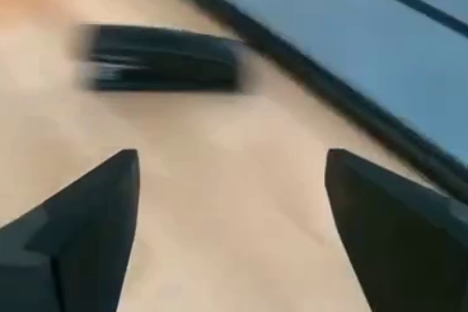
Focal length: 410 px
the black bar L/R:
Left.
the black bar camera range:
0.363 m.
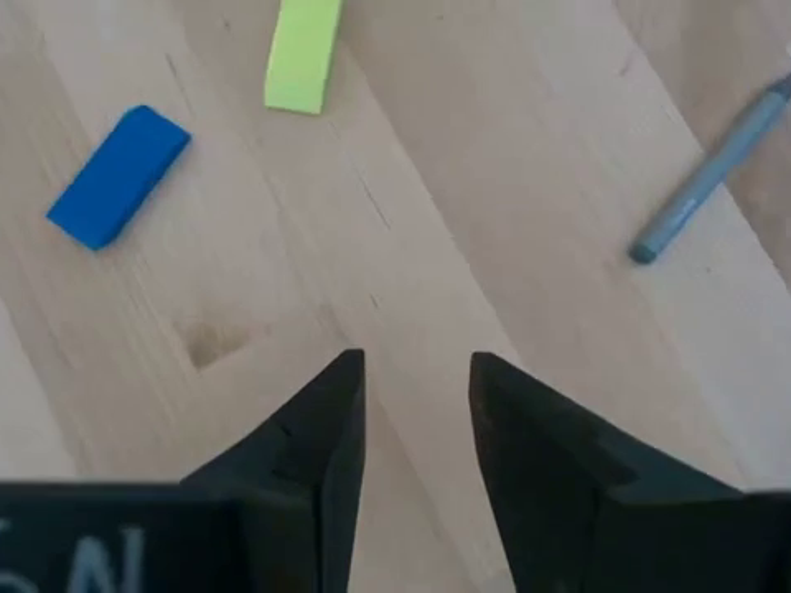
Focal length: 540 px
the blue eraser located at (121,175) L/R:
Left.
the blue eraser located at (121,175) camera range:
0.175 m.
